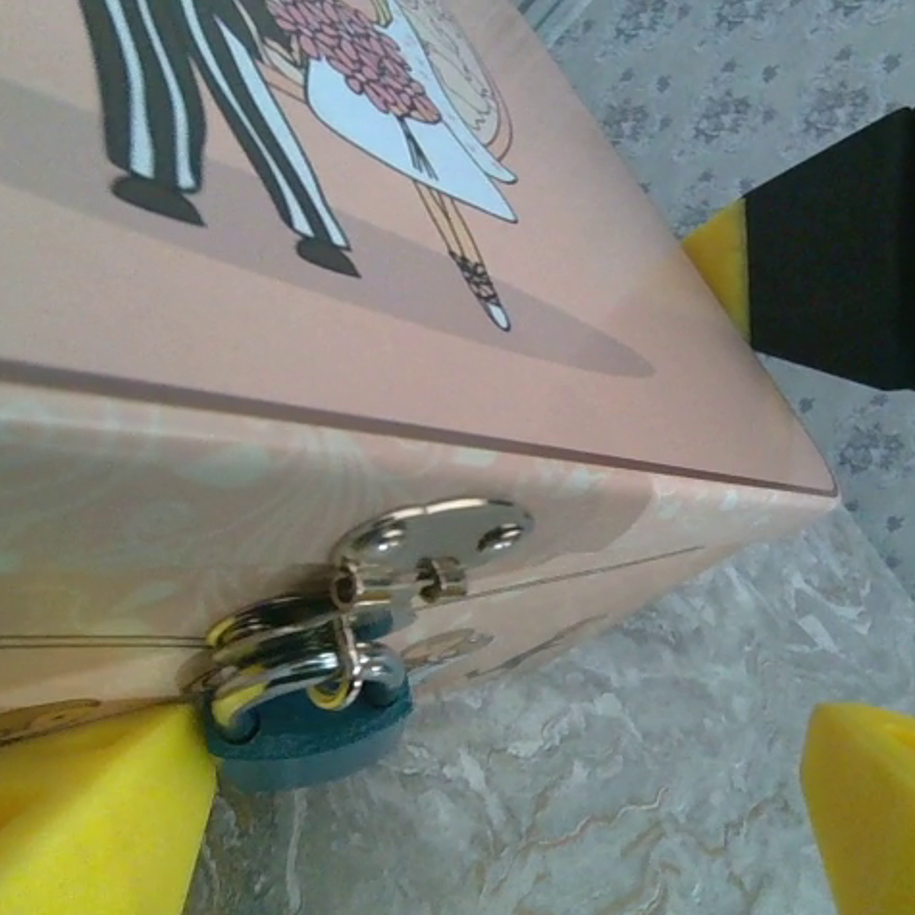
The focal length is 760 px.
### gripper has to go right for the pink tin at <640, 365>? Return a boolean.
True

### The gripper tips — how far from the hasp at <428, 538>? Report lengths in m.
About 0.038 meters from the hasp at <428, 538>.

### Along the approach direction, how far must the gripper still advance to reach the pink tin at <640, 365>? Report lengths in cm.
Estimated 3.0 centimeters.

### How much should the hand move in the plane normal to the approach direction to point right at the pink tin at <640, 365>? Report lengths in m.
You'd move 0.018 meters to the right and 0.039 meters up.

